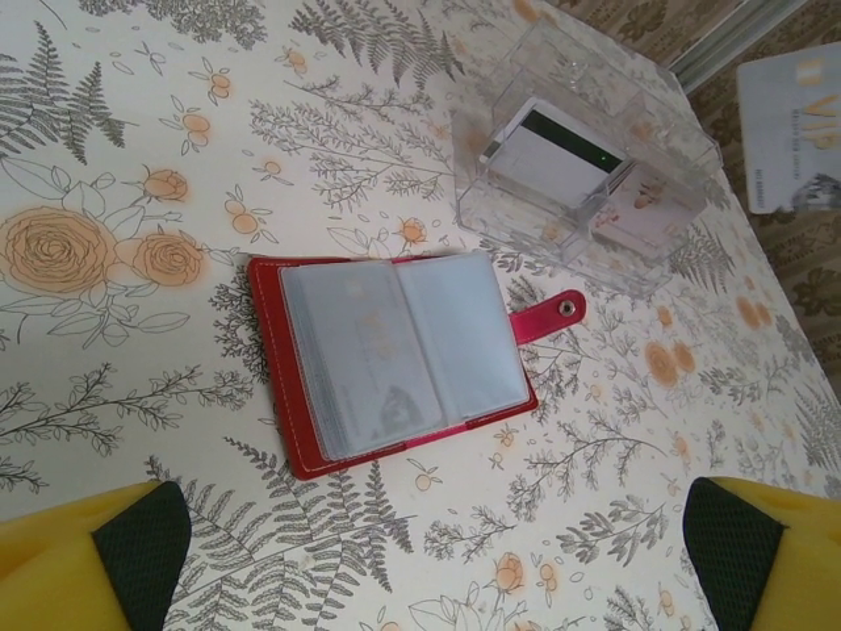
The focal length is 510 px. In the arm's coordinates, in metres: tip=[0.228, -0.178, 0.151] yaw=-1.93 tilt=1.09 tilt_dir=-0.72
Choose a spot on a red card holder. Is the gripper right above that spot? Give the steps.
Red card holder: pixel (549, 316)
Where the gripper would land: (232, 560)
Gap right in the image ≈ 0.167 m
Gap up in the image ≈ 0.147 m
Image right, in the arm's axes = (cos(yaw), sin(yaw)) = (cos(-1.93), sin(-1.93)) = (-0.352, -0.936)
Image up, in the arm's axes = (-sin(yaw), cos(yaw)) = (0.936, -0.352)
Move = gap right × image right + gap up × image up = 0.167 × (-0.352, -0.936) + 0.147 × (0.936, -0.352) = (0.079, -0.208) m
Target = tip + move = (0.228, -0.178) + (0.079, -0.208) = (0.307, -0.386) m
Distance to move = √(0.079² + (-0.208)²) = 0.222 m
Lined up (within 0.02 m)? 0.222 ≥ 0.02, so no
